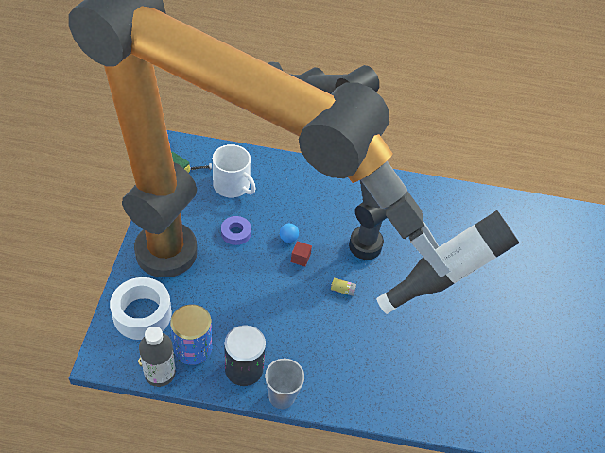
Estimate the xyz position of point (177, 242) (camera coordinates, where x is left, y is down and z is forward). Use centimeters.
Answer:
(25.6, 3.2, 144.7)

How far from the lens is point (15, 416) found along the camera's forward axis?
7.118ft

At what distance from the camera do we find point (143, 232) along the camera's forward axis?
4.932 feet

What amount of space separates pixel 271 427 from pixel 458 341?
0.96m

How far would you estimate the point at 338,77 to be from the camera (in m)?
1.32

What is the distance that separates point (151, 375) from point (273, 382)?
22.5 cm

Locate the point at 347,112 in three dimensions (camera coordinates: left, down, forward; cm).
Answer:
(-6.4, -16.2, 100.9)

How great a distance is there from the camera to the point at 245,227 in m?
1.55

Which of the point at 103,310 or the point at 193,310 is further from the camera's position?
the point at 103,310

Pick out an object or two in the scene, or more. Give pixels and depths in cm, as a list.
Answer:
- can (191, 334): 128.0 cm

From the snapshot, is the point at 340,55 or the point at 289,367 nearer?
the point at 289,367

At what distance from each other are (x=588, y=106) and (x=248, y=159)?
7.440 ft

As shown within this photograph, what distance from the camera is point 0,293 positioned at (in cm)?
242.8

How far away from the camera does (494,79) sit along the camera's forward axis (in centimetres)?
336.0

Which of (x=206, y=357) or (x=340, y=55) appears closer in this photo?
(x=206, y=357)

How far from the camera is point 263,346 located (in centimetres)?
127.8

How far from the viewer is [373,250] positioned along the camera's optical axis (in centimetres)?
152.7

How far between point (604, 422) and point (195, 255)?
87.9cm
